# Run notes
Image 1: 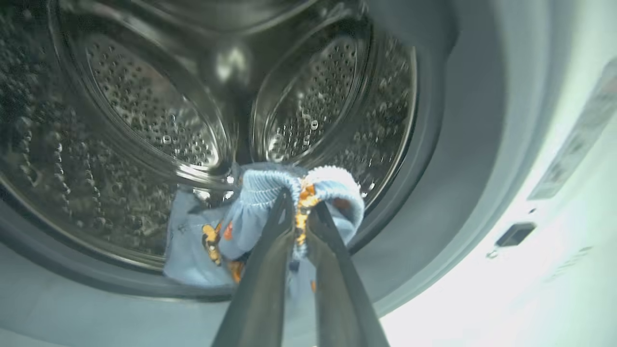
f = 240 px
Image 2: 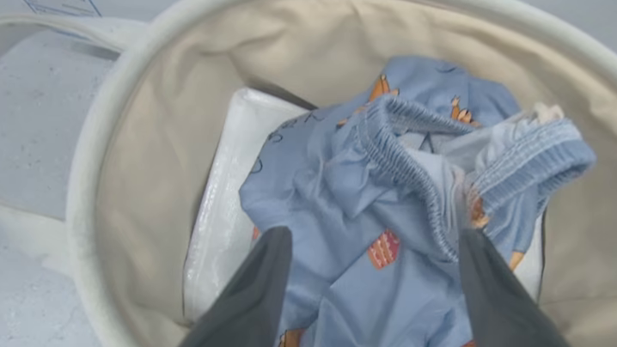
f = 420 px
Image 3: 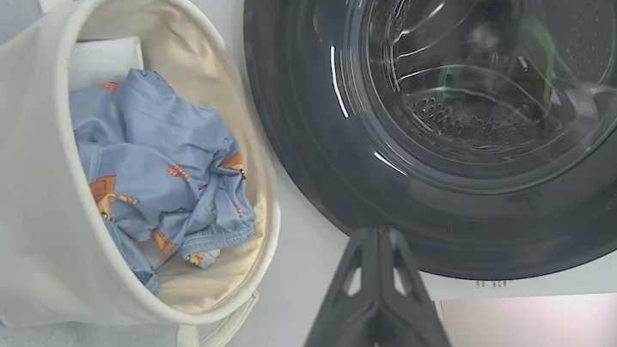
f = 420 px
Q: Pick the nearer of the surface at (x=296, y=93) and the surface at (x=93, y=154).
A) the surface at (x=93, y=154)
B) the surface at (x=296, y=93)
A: A
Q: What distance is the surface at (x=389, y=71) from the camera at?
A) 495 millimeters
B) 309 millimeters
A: A
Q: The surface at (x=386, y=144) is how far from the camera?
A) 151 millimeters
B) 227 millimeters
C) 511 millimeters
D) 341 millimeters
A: C
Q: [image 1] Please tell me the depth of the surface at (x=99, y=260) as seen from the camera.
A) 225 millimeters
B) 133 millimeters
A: A
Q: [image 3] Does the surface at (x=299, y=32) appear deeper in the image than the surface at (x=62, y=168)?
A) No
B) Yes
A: B
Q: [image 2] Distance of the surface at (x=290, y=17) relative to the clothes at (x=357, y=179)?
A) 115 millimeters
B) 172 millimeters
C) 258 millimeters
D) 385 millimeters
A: A
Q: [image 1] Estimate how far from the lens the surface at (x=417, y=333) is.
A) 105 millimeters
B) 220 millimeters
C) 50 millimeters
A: B
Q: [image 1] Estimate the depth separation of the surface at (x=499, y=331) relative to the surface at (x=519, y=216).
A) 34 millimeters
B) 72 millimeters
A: B
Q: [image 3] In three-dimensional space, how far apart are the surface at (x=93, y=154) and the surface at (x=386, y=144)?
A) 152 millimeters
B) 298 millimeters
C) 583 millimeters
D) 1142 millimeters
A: B
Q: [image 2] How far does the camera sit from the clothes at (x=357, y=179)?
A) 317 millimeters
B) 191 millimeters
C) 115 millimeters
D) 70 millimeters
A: B
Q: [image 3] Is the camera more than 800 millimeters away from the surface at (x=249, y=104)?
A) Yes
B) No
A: B
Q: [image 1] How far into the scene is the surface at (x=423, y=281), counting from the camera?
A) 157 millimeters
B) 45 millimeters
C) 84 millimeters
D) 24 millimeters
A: A
